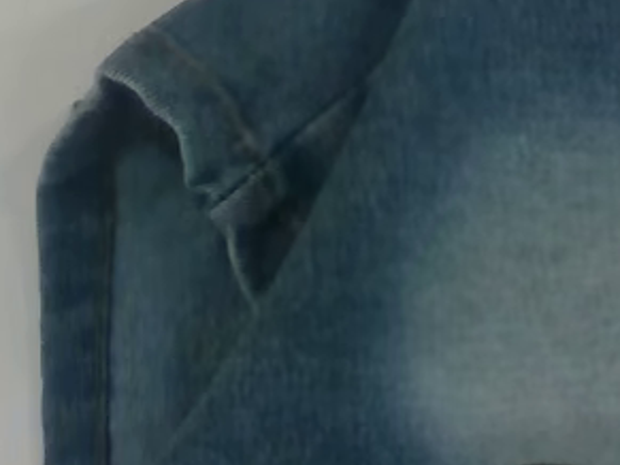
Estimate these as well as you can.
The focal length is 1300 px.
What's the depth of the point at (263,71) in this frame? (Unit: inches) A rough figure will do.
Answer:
12 inches.
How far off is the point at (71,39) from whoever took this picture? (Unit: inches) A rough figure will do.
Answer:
13 inches.
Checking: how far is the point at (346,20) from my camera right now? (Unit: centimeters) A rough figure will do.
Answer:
30 centimeters.
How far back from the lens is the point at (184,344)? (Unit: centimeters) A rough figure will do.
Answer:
29 centimeters.
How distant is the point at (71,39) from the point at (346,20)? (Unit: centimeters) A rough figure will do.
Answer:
7 centimeters.
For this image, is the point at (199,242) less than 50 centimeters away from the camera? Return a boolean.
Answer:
True
